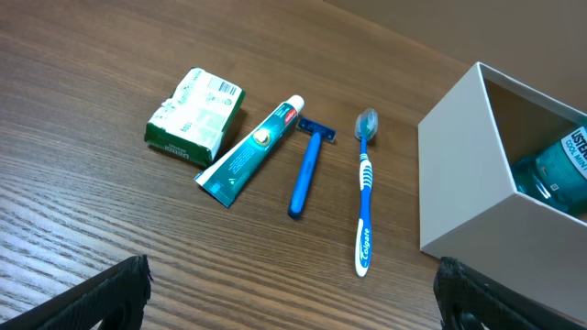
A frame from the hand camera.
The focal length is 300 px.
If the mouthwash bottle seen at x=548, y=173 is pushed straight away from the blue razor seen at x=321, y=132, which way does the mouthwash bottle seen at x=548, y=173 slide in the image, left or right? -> Right.
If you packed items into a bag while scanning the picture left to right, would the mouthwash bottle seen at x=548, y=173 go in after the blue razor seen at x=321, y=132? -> Yes.
